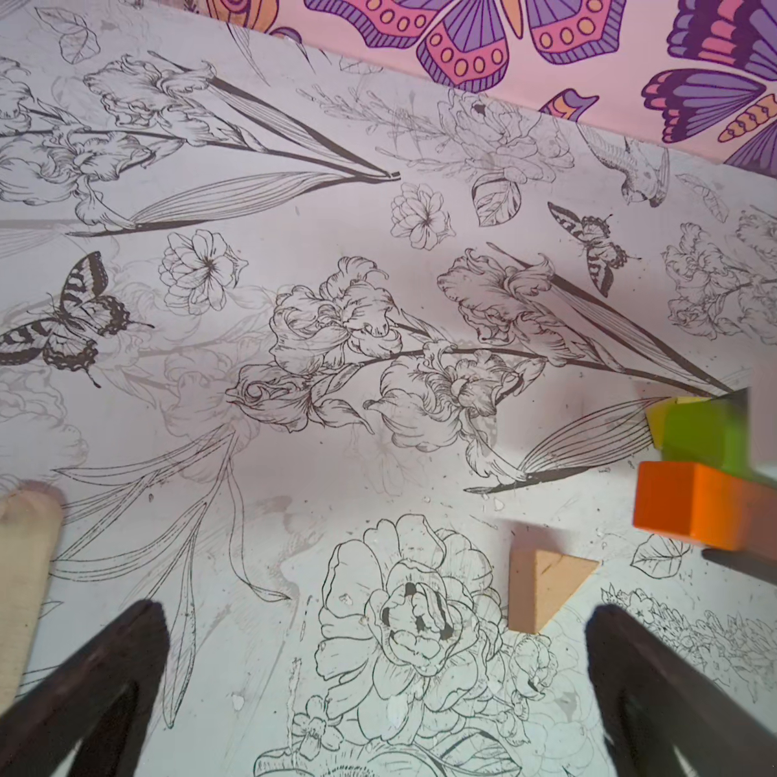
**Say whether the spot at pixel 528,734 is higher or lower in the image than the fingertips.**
In the image, the spot at pixel 528,734 appears lower than the fingertips.

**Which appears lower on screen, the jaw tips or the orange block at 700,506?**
In the picture, the jaw tips appear lower than the orange block at 700,506.

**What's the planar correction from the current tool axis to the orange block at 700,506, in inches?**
In the gripper frame, pointing the fingers straight at the orange block at 700,506 calls for a shift of 5.2 inches to the right and 1.4 inches down.

